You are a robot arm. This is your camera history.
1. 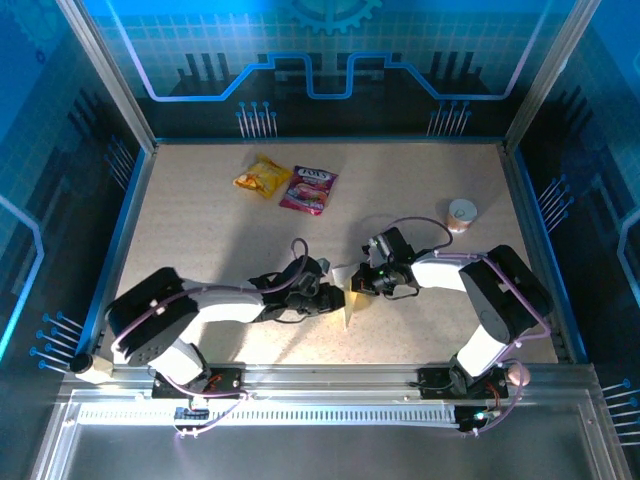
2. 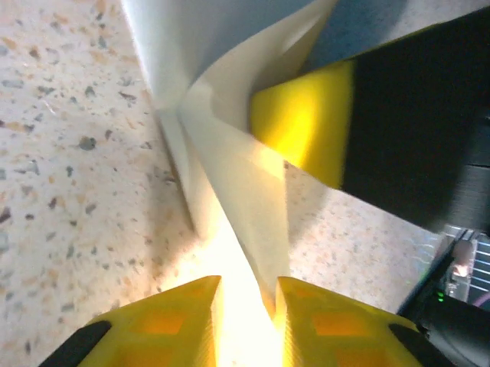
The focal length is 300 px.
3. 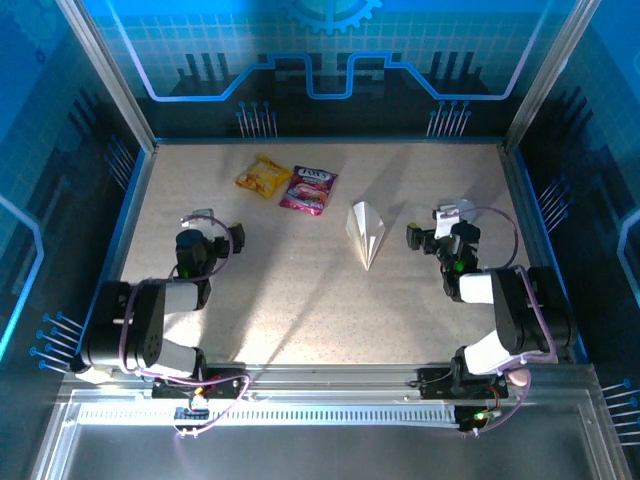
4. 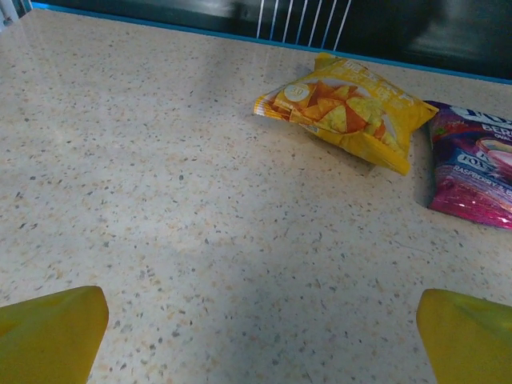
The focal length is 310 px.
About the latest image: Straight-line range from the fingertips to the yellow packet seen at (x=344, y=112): 19.3 cm.
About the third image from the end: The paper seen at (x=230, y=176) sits 10.3 cm from the camera.
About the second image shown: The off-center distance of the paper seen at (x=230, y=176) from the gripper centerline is 0.7 cm left.
